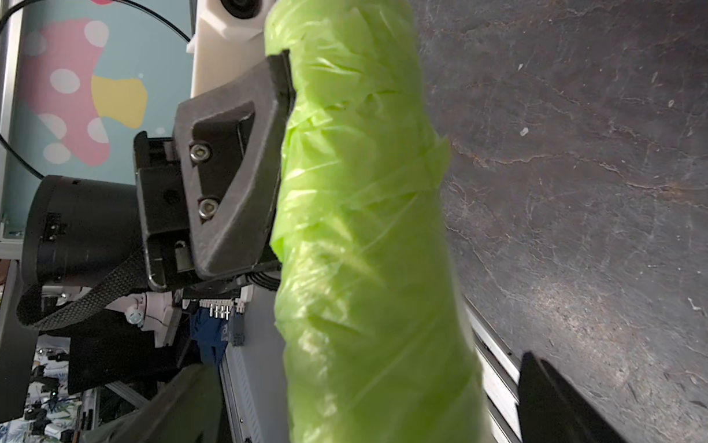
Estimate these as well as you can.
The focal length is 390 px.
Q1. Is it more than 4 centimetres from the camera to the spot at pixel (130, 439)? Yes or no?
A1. yes

